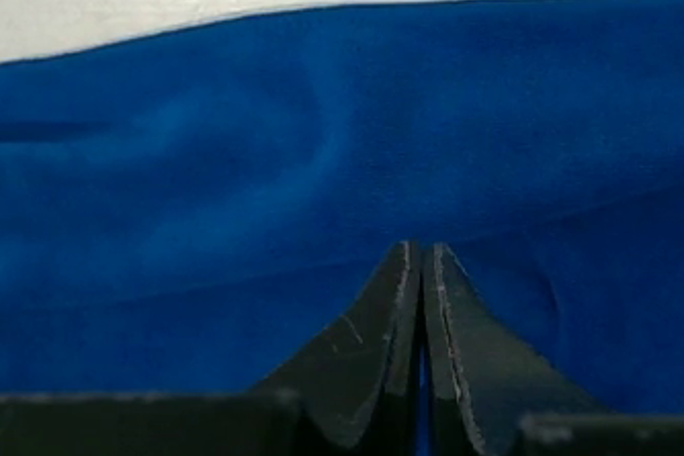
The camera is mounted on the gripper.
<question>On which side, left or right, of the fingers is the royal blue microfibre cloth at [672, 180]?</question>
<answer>Right, judging by the image.</answer>
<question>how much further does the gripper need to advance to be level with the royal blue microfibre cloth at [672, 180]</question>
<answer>About 1.9 inches.</answer>
